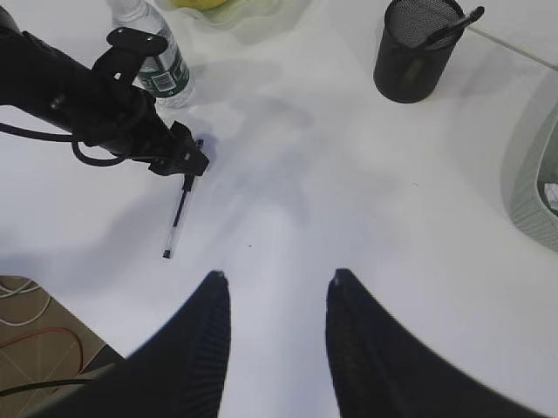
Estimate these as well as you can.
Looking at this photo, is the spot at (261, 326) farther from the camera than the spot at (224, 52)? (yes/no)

no

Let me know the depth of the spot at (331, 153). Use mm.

521 mm

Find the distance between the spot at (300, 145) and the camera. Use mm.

529 mm

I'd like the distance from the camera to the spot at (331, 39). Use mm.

577 mm

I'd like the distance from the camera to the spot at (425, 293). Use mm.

459 mm

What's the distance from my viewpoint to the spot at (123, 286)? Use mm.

491 mm

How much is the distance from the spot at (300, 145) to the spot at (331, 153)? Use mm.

40 mm

